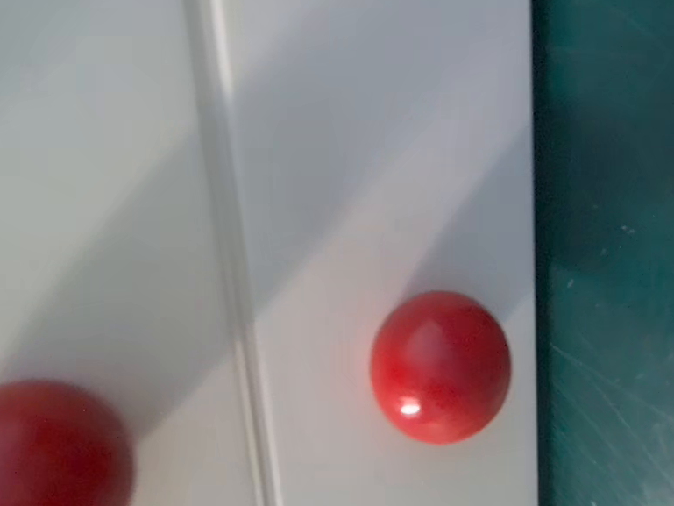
**Question:** Relative to the camera, is pixel (535, 167) farther off than pixel (663, 148)? Reply YES or NO.
**Answer:** YES.

**Question:** Is it pixel (322, 304) or pixel (476, 478) that's closer to the camera?
**Answer:** That's pixel (322, 304).

**Question:** Say the depth of pixel (209, 75).
**Answer:** Roughly 11.7 cm.

**Question:** what depth is pixel (136, 433) at
**Answer:** It's about 12.2 cm away.

